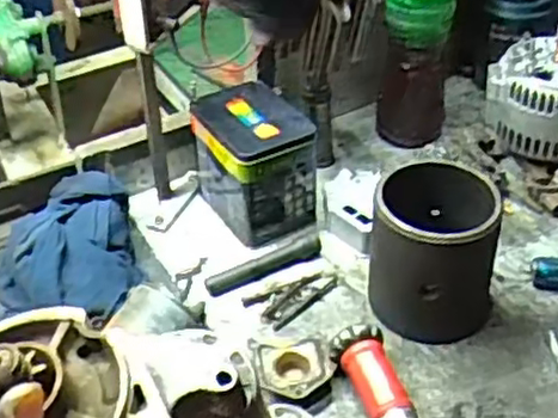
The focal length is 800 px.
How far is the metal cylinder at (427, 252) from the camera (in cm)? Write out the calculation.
Opposite edges: (434, 160), (434, 344)
Real span: about 17.0 cm
Span in the image = 344 - 160 = 184 px
Distance from the camera = focal length * real span / span in the image = 800 * 17.0 / 184 = 73.9 cm
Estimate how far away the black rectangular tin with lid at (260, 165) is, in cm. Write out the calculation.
Opposite edges: (252, 81), (252, 247)
Real span: about 18.4 cm
Span in the image = 247 - 81 = 166 px
Distance from the camera = focal length * real span / span in the image = 800 * 18.4 / 166 = 88.7 cm
